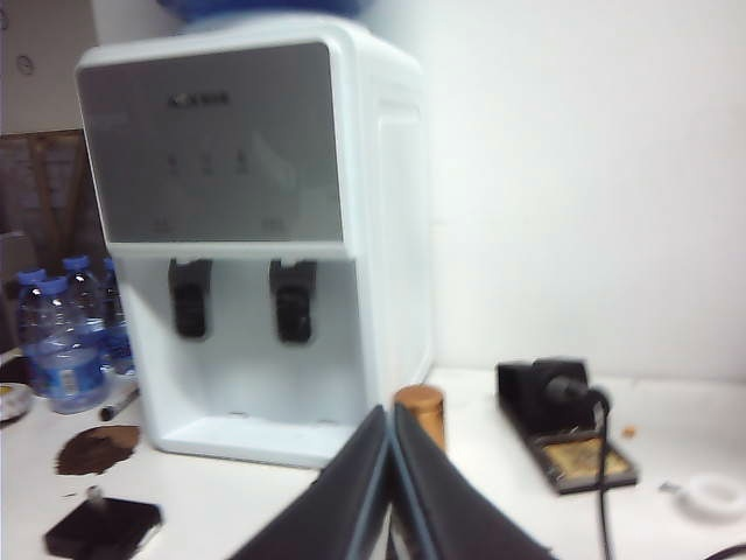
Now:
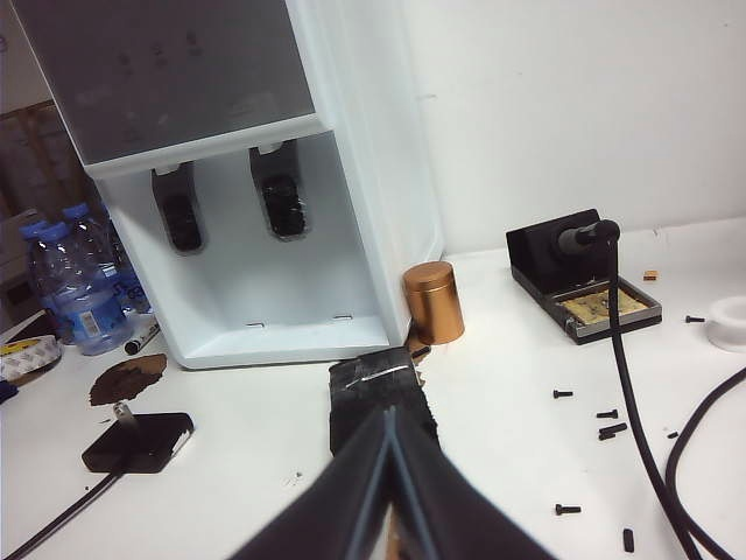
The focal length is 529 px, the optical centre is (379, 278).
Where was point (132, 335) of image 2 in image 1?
[107, 398]
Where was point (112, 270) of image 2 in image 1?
[100, 325]
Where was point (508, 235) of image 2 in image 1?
[499, 368]
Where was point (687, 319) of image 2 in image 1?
[663, 486]
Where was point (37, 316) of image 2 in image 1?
[11, 357]
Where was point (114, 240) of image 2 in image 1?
[110, 298]
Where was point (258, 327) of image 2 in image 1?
[240, 417]
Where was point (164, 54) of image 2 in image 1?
[212, 164]
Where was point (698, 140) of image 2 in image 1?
[683, 303]
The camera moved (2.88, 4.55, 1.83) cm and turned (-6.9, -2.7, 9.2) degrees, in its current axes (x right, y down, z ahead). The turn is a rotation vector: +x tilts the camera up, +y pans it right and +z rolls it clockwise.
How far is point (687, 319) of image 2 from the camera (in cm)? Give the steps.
Match in image 1: (663, 486)
Lens distortion: small
Corrected for the turn = (663, 486) rotated by (6.9, 2.7, -9.2) degrees = (710, 371)
Shift in y = 371 - 319 = 52 px
Pixels from centre = 371 - 278 = 93 px
Depth = (focal length * move down - pixels from centre * move ahead) / shift = (529 * 4.55 - 93 * 1.83) / 52 = (2406.95 - 170.19) / 52 = 2236.76 / 52 = 43.0 cm
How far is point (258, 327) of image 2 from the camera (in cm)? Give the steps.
Match in image 1: (240, 417)
Lens distortion: small
Corrected for the turn = (240, 417) rotated by (6.9, 2.7, -9.2) degrees = (288, 367)
Shift in y = 367 - 327 = 40 px
Pixels from centre = 367 - 278 = 89 px
Depth = (focal length * move down - pixels from centre * move ahead) / shift = (529 * 4.55 - 89 * 1.83) / 40 = (2406.95 - 162.87) / 40 = 2244.08 / 40 = 56.1 cm
